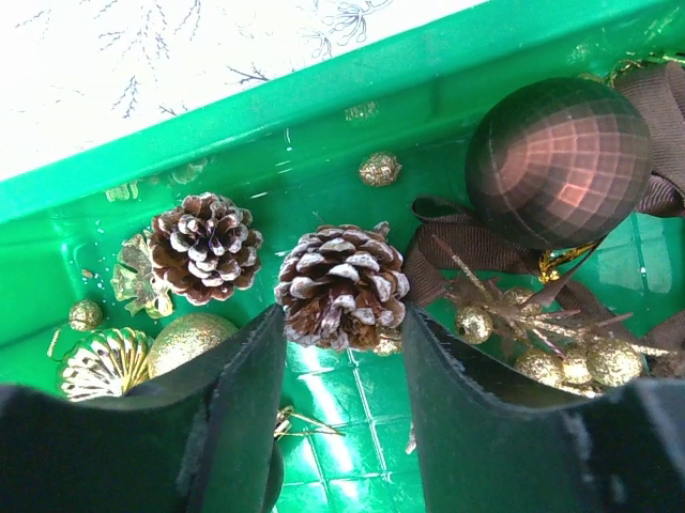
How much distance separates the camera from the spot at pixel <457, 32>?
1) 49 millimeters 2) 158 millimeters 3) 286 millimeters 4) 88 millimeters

4

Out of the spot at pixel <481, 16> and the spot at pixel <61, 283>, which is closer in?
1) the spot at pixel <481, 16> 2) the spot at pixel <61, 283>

1

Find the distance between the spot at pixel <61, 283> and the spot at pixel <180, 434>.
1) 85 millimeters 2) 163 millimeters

2

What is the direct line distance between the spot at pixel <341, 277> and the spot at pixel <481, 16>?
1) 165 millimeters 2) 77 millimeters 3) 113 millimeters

2

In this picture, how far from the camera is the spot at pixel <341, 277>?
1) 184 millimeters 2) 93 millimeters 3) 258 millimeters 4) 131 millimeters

4

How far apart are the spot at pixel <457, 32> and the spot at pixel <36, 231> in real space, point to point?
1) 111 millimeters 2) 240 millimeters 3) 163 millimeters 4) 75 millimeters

3

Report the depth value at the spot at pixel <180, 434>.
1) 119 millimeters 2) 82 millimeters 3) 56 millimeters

3

